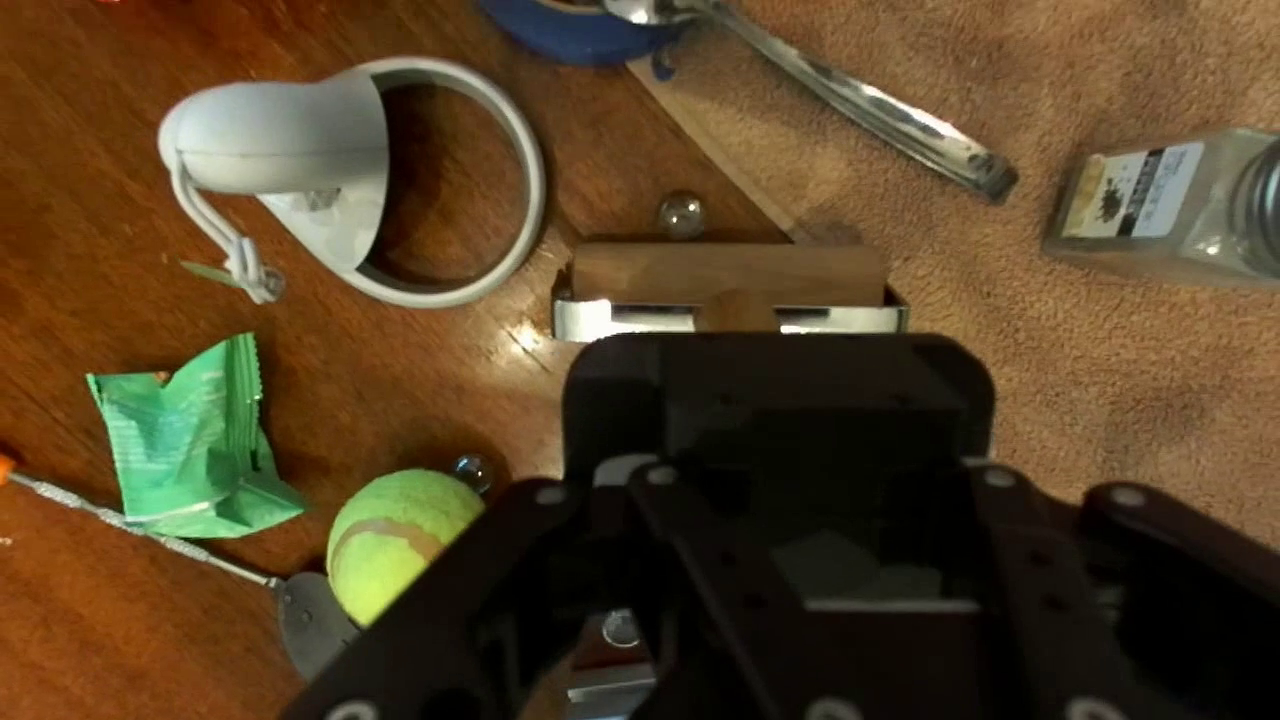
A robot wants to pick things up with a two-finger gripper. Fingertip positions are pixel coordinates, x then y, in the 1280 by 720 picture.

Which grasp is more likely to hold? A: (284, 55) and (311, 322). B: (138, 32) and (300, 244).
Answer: A

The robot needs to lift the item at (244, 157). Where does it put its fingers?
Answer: [[251, 42], [343, 322]]

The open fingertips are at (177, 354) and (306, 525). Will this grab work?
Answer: Yes

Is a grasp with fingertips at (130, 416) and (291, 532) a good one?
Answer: No

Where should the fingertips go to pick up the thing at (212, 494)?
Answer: [[157, 352], [244, 546]]

